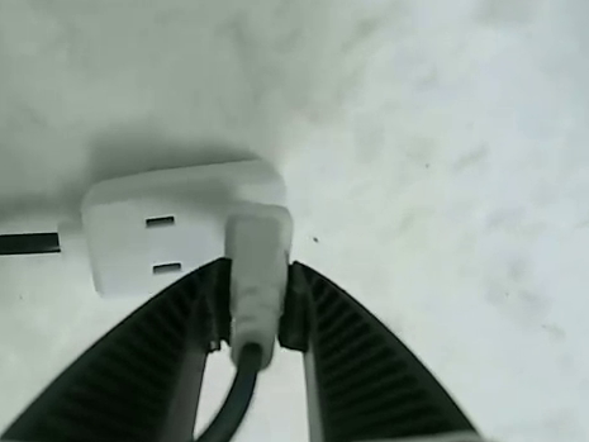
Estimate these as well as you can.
The point at (316, 132) is less than 20 centimeters from camera, true?
Yes
How far is it from the point at (316, 132) over to the point at (207, 309)? A rough figure will do.
5 centimeters
Which is farther from the spot the photo was taken from, the point at (207, 309) or the point at (476, 413)?
The point at (476, 413)
